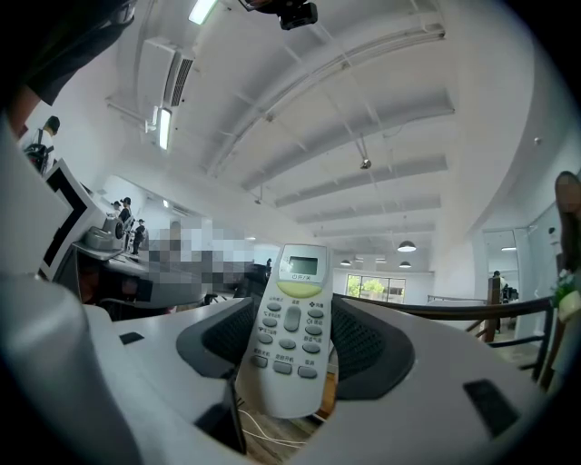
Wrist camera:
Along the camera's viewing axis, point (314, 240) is 714 cm out.
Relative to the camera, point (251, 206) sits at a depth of 509 cm.
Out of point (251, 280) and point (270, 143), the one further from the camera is point (270, 143).
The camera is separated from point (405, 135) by 184 cm.
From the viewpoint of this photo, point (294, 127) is 231 cm away.
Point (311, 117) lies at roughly 206 cm from the camera.
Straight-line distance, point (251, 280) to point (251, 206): 418 cm.
